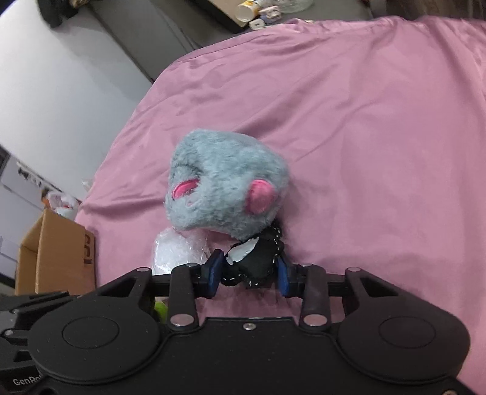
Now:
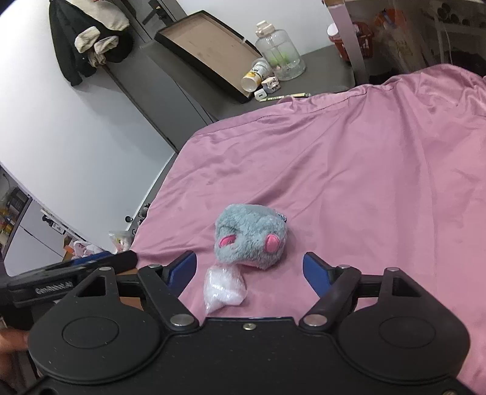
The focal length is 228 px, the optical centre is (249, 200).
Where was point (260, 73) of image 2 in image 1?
[258, 3]
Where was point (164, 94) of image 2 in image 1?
[150, 31]
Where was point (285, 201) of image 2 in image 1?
[284, 136]
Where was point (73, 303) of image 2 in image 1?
on the gripper
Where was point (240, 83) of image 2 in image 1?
[234, 11]
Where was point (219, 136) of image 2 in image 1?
[200, 61]
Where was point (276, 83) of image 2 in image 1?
[278, 13]
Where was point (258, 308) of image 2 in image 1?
[230, 306]
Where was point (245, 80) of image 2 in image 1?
[240, 9]
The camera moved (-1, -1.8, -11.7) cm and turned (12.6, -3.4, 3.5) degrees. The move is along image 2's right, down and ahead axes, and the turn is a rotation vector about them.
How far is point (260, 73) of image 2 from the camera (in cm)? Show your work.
In image 1: (258, 3)
Lens distortion: too large to triangulate
Depth by eye ~ 71.2 cm
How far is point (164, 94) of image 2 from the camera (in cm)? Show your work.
In image 1: (150, 31)
Lens distortion: too large to triangulate
Depth by eye ~ 124.5 cm
